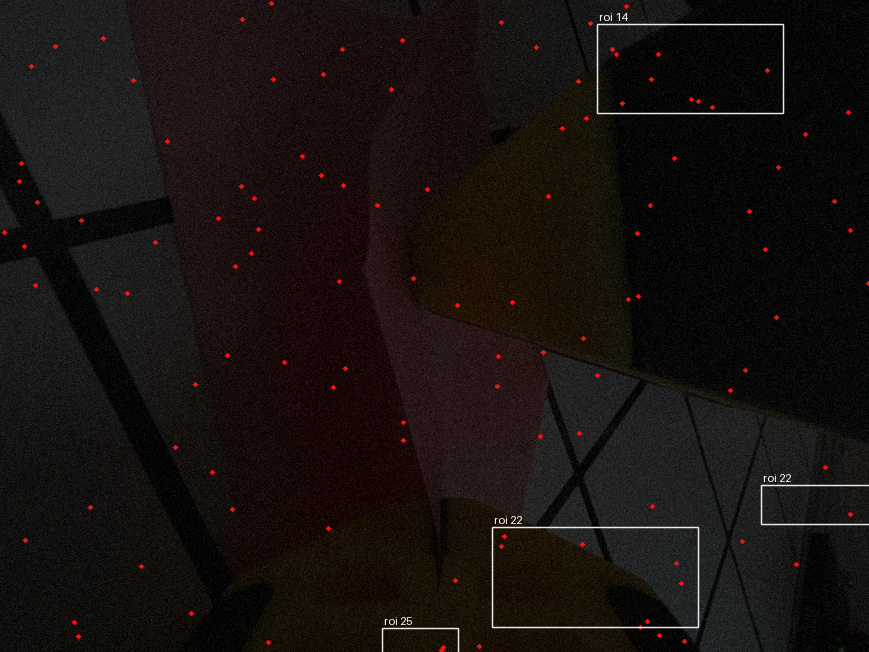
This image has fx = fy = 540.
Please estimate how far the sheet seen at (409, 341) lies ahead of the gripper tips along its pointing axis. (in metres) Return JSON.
{"estimate_m": 0.007}
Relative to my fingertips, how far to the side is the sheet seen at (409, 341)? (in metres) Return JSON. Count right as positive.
{"right_m": -0.005}
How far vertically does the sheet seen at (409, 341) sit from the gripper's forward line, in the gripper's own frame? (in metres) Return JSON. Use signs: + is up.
{"up_m": 0.032}
